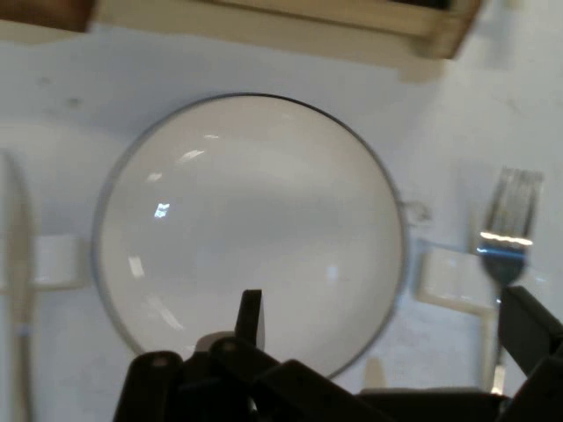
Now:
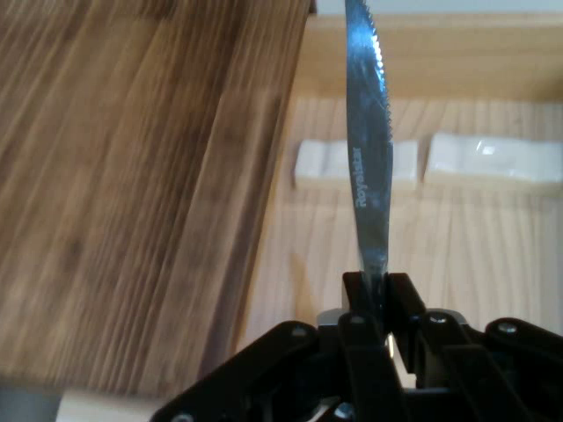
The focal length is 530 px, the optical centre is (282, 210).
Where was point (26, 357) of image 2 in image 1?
out of view
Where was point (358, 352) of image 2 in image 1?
on the gripper
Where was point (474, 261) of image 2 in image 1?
out of view
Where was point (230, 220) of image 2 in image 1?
out of view
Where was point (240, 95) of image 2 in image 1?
out of view
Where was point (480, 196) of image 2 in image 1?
out of view
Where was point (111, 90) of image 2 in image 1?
out of view
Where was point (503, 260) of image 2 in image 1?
out of view
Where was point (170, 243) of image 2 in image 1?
out of view
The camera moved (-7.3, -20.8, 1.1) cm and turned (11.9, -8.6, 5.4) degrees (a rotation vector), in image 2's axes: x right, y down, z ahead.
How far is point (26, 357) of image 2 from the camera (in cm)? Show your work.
In image 1: out of view, so can't triangulate
Depth ≈ 33.2 cm
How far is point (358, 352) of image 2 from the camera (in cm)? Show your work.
In image 1: it moves with the camera, so can't triangulate
Depth ≈ 11.4 cm
